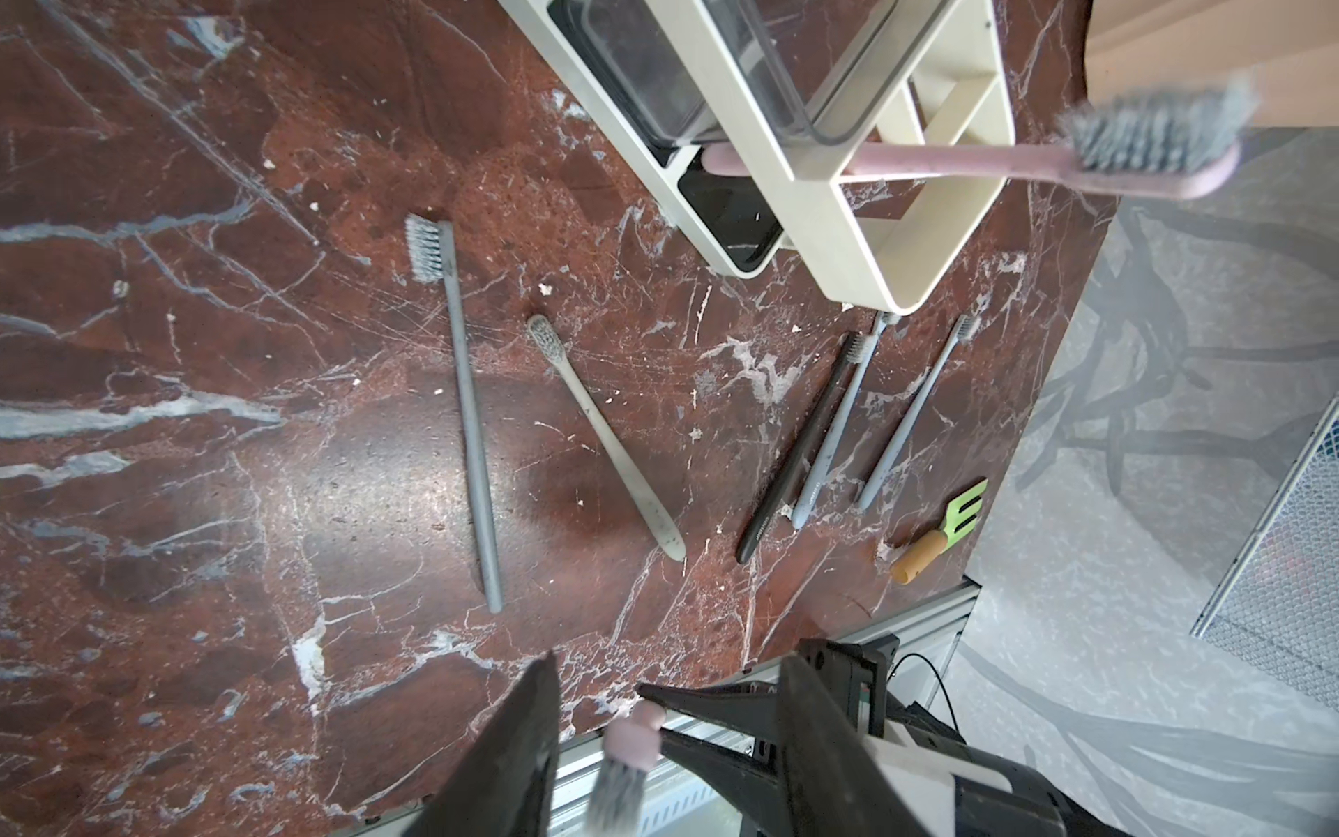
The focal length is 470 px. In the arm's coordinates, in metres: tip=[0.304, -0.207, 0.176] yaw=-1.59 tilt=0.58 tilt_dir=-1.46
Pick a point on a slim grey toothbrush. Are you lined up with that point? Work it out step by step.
Slim grey toothbrush: at (657, 518)
Spot straight below the gripper: (482, 414)
Gap right in the image ≈ 0.094 m
Gap up in the image ≈ -0.087 m
Image right, in the arm's axes = (cos(yaw), sin(yaw)) = (cos(-1.59), sin(-1.59)) = (-0.019, -1.000)
Image up, in the arm's axes = (-sin(yaw), cos(yaw)) = (1.000, -0.019)
Move = gap right × image right + gap up × image up = 0.094 × (-0.019, -1.000) + (-0.087) × (1.000, -0.019) = (-0.089, -0.092) m
Target = tip + move = (0.304, -0.207) + (-0.089, -0.092) = (0.215, -0.299) m
Length of the move = √((-0.089)² + (-0.092)²) = 0.128 m
Lined up (within 0.02 m)? 0.128 ≥ 0.02, so no
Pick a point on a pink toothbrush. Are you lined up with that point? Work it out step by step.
Pink toothbrush: at (1155, 144)
Spot straight below the gripper: (482, 414)
Gap right in the image ≈ 0.079 m
Gap up in the image ≈ 0.093 m
Image right, in the arm's axes = (cos(yaw), sin(yaw)) = (cos(-1.59), sin(-1.59)) = (-0.019, -1.000)
Image up, in the arm's axes = (-sin(yaw), cos(yaw)) = (1.000, -0.019)
Move = gap right × image right + gap up × image up = 0.079 × (-0.019, -1.000) + 0.093 × (1.000, -0.019) = (0.091, -0.081) m
Target = tip + move = (0.304, -0.207) + (0.091, -0.081) = (0.395, -0.288) m
Length of the move = √(0.091² + (-0.081)²) = 0.122 m
Lined up (within 0.02 m)? 0.122 ≥ 0.02, so no
